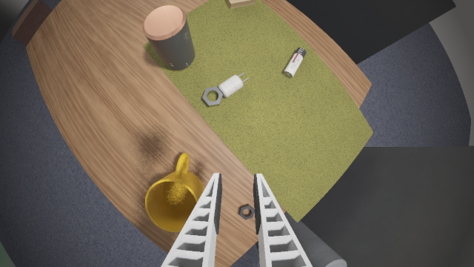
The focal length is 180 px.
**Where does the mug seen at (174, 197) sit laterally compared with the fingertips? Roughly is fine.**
Left by 12 cm

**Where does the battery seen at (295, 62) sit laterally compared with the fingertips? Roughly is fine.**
Right by 11 cm

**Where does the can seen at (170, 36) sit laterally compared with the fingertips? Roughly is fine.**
Left by 9 cm

